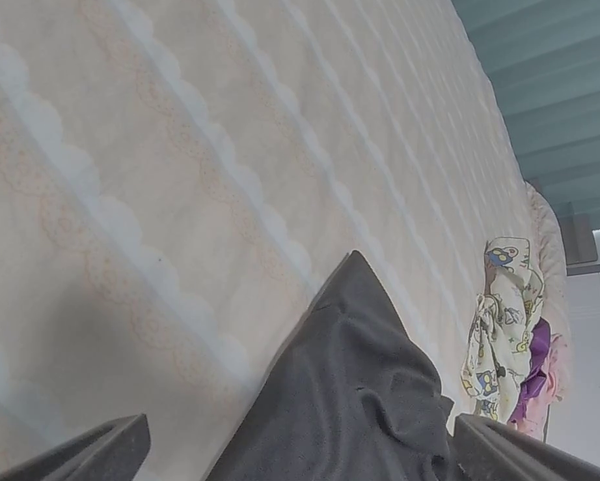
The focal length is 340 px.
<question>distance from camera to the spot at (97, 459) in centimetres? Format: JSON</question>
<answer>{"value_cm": 6.4}</answer>
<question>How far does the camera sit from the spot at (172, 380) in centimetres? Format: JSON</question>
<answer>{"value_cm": 14.1}</answer>
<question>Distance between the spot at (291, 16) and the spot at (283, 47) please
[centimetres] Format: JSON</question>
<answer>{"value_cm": 4.3}</answer>
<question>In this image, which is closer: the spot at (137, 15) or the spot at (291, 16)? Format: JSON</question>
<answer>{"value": "spot at (137, 15)"}</answer>
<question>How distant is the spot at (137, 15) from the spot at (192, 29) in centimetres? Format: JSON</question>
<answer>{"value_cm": 3.6}</answer>
